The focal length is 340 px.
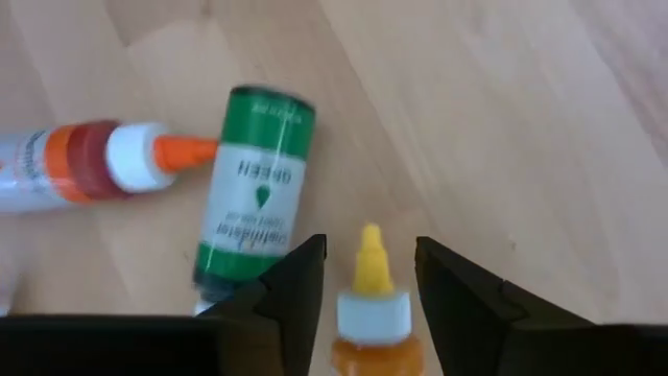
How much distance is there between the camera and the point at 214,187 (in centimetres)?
12.5

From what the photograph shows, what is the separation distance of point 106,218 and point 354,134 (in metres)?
0.12

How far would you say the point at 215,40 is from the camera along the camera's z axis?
0.519ft

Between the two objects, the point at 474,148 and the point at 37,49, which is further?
the point at 37,49

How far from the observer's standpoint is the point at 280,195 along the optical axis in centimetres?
12.3

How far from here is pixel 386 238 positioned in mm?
146

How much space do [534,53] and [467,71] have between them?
2.9 cm

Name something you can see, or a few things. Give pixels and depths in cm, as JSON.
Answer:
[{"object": "green bottle", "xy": [253, 193], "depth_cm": 12.0}, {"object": "red-banded bottle", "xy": [78, 172], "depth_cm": 12.7}]

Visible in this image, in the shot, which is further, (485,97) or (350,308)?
(485,97)

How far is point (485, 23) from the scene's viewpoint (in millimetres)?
146

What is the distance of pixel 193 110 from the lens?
6.21 inches

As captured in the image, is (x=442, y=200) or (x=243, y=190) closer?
(x=243, y=190)

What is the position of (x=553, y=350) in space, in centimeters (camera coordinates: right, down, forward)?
(3.0, 2.2, 4.7)

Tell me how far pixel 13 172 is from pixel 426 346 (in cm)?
17.9

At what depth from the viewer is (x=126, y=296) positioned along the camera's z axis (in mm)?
157

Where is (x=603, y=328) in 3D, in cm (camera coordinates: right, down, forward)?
(3.1, 1.6, 3.9)

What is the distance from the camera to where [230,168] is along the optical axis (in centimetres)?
12.1

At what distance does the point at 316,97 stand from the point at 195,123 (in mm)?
58
